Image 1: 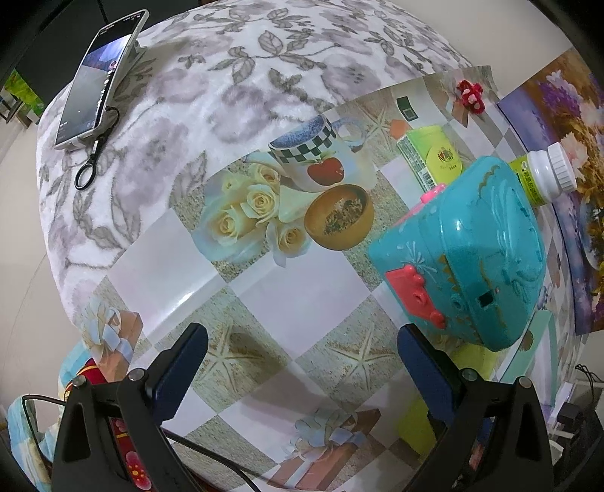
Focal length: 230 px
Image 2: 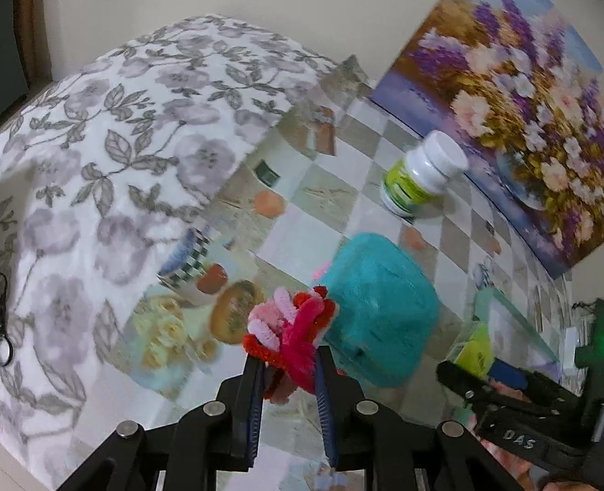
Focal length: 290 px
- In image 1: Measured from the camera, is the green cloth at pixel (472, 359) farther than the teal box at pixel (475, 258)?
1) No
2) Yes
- 2) Yes
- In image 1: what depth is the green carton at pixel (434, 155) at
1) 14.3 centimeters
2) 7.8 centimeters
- 1) 14.3 centimeters
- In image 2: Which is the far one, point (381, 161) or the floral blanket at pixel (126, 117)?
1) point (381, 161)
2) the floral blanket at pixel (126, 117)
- 1) point (381, 161)
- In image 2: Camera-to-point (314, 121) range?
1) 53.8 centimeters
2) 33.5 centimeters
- 2) 33.5 centimeters
